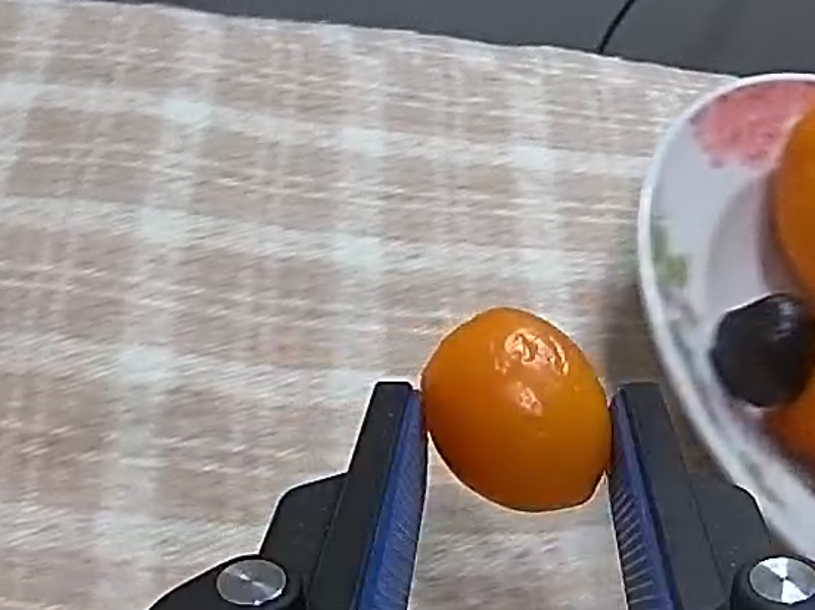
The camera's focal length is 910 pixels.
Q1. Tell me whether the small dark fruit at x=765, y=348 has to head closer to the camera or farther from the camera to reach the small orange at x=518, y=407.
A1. closer

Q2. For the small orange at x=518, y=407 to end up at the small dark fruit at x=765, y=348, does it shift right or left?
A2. right

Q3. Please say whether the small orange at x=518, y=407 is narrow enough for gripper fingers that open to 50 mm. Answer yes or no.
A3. yes

